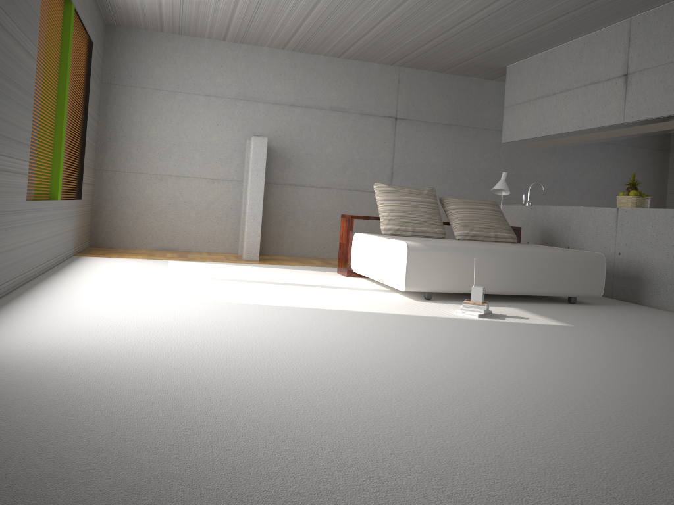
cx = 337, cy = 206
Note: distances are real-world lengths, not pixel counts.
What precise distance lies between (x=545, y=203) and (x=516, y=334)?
6.69m

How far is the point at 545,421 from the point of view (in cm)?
227

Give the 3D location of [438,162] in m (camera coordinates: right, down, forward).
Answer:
(1.67, -0.71, 9.60)

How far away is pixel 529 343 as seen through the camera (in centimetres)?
372

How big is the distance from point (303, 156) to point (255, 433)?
23.7 feet

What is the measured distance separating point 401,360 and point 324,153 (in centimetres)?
626

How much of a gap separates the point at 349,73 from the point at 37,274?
567cm

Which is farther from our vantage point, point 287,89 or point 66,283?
point 287,89

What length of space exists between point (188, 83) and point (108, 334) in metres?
5.96

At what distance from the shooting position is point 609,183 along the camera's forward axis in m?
10.5

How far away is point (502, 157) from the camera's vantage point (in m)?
9.92

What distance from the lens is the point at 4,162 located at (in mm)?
3805

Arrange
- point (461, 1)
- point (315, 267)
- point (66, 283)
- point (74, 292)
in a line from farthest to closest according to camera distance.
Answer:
point (315, 267)
point (461, 1)
point (66, 283)
point (74, 292)

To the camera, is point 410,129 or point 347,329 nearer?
point 347,329

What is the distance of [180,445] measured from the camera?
1.81m

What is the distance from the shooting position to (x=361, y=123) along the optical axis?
30.3 ft

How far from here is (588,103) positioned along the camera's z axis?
23.2 feet

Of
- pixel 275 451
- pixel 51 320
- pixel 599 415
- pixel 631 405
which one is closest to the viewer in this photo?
pixel 275 451

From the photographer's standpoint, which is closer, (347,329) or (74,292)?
(347,329)

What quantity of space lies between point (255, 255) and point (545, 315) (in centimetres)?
412

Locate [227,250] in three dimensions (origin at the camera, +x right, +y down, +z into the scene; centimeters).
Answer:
(-164, 66, 868)

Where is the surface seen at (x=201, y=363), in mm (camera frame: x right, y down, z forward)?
(-638, 739, 2731)

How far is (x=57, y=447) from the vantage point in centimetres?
173
